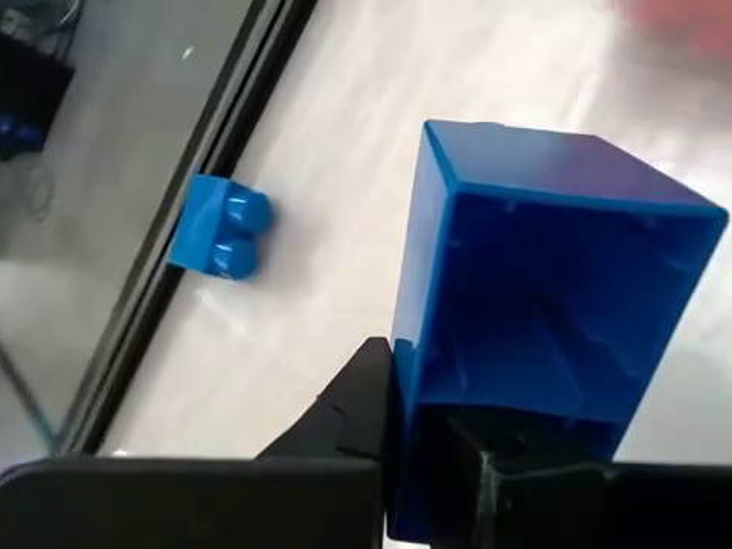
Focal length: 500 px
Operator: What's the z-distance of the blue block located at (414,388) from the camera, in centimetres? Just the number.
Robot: 8
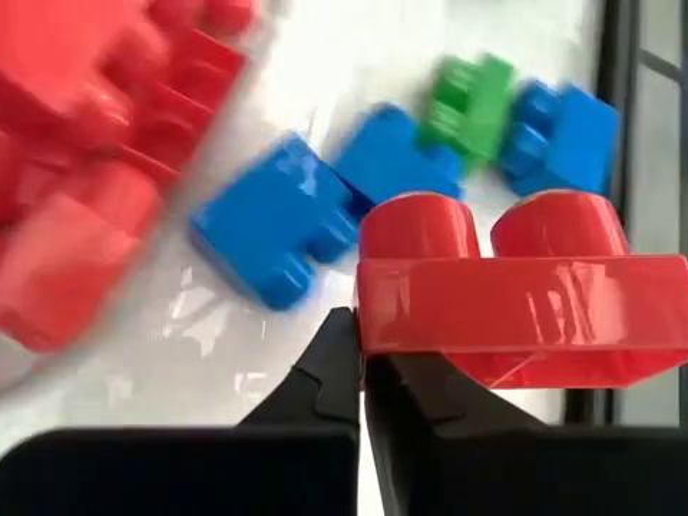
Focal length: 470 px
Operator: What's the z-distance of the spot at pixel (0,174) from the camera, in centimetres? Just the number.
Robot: 14
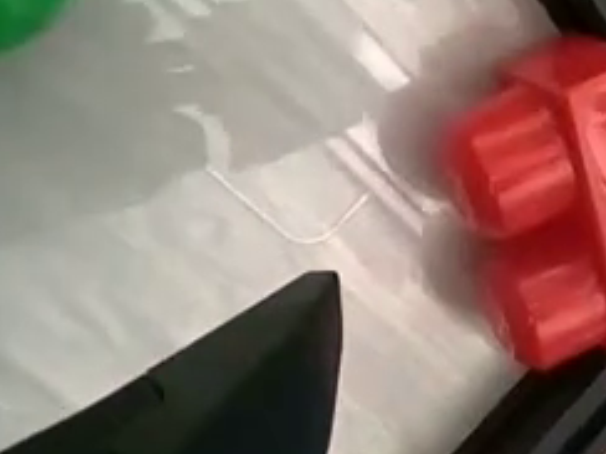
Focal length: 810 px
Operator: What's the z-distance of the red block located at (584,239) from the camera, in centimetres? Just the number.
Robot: 16
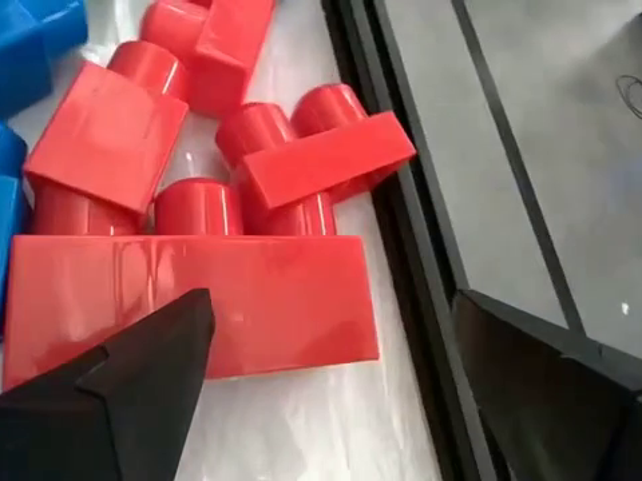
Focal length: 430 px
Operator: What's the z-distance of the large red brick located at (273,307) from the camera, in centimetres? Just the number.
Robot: 13
